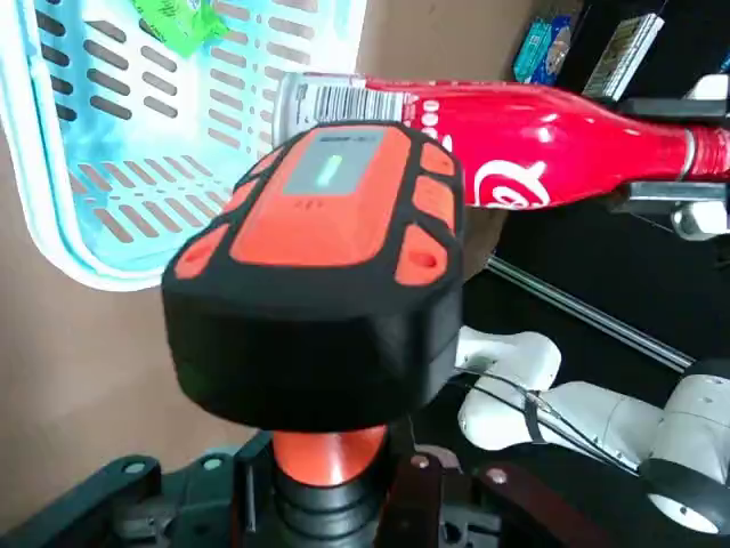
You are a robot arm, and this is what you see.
1. Distance from camera to the spot at (34,308) minus distance to the spot at (440,224): what is it?
34.1 centimetres.
2. Tell me the depth offset from the spot at (646,179) to the spot at (64,468).
35.3 centimetres.
3. Is the spot at (98,246) nearer to the point the photo was taken from than the spot at (79,99)? (Y/N)
Y.
4. How far is the spot at (188,66) from me, looking through this camera?
42.6 centimetres.
